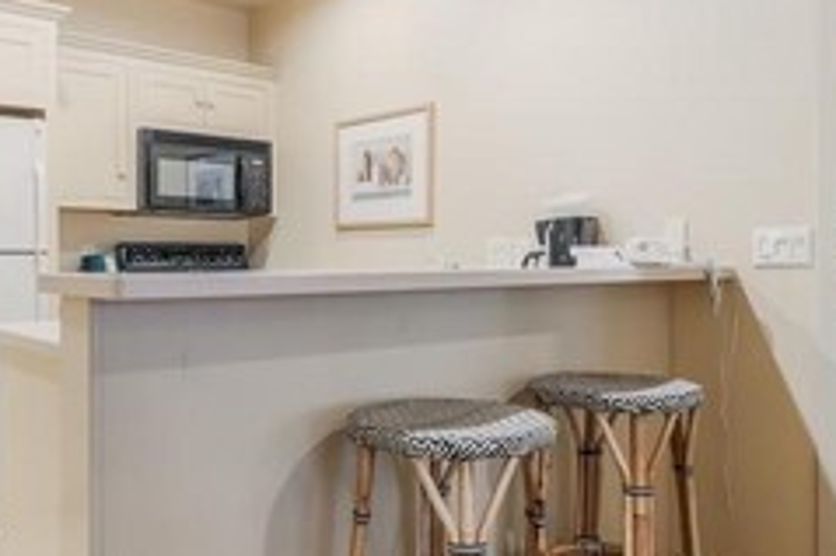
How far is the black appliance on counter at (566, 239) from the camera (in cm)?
286.9
